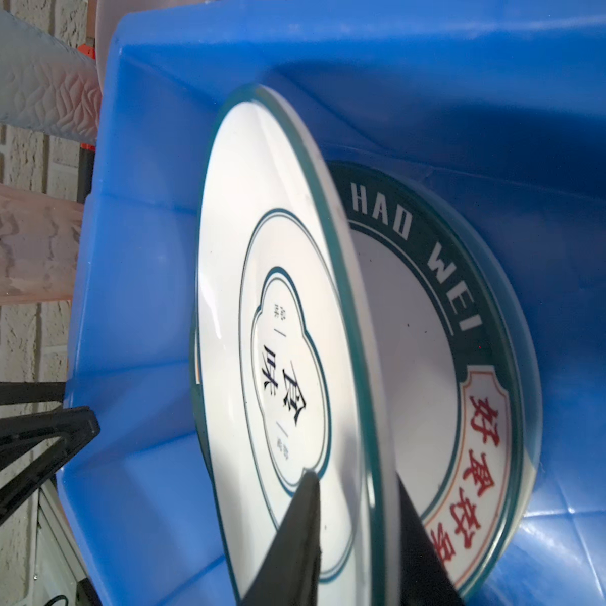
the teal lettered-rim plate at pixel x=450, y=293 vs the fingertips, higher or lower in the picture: Higher.
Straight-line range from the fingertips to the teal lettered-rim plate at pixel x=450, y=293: 3 in.
